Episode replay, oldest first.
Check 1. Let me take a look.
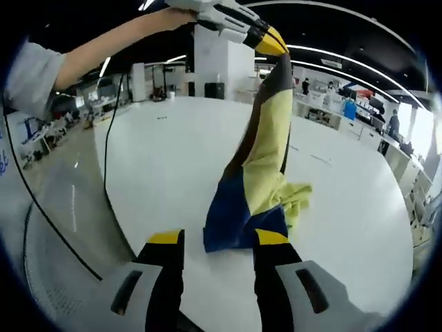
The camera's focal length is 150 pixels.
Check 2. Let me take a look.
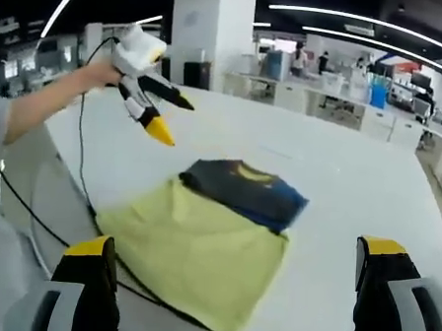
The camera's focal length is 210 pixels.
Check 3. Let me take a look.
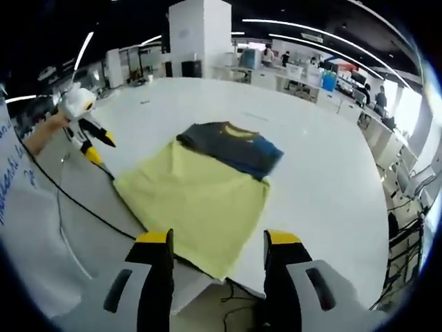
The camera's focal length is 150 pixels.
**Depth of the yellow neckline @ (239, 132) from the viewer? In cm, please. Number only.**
49.4

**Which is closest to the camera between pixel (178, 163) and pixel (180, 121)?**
pixel (178, 163)

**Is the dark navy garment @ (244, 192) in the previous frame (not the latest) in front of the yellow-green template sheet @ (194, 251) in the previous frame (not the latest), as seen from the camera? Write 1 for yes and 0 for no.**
0

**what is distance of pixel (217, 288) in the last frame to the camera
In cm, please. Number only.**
17.9

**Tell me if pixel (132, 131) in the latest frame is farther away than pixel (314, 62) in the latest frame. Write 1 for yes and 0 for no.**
0

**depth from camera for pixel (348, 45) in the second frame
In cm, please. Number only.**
455.9

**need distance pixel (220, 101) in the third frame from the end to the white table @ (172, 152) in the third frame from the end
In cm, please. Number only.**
97.3

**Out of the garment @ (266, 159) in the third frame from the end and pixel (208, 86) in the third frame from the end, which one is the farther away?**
pixel (208, 86) in the third frame from the end

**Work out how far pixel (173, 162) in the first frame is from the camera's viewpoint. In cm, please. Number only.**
41.3

